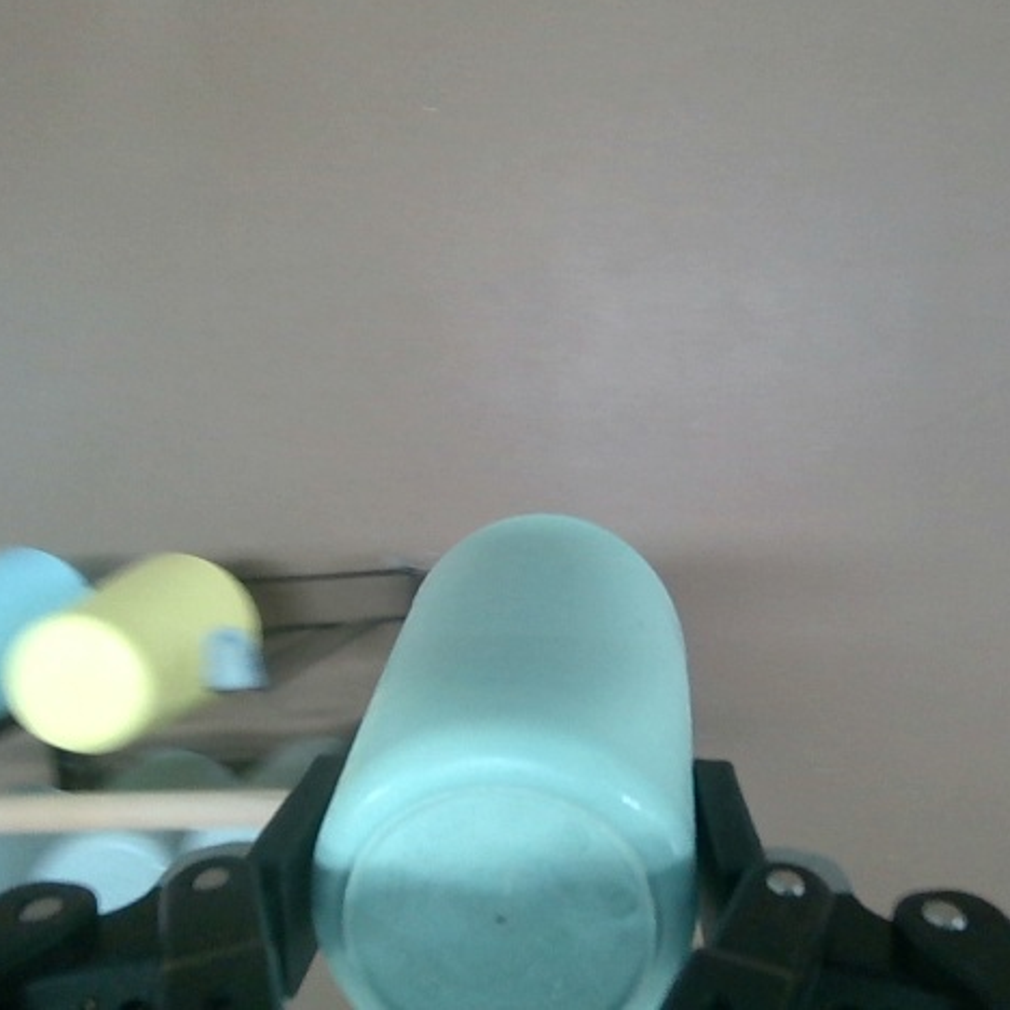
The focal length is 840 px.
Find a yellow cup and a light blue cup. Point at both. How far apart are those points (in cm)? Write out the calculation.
Yellow cup: at (100, 674), depth ≈ 32.0 cm
Light blue cup: at (503, 853), depth ≈ 11.6 cm
Difference across the image ≈ 17.6 cm
Depth difference = 32.0 - 11.6 = 20.4 cm
Total distance = √(difference across the image² + depth difference²) = √(17.6² + 20.4²) = 26.9 cm
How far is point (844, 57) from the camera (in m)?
0.45
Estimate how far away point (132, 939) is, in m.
0.11
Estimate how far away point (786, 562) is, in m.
0.47
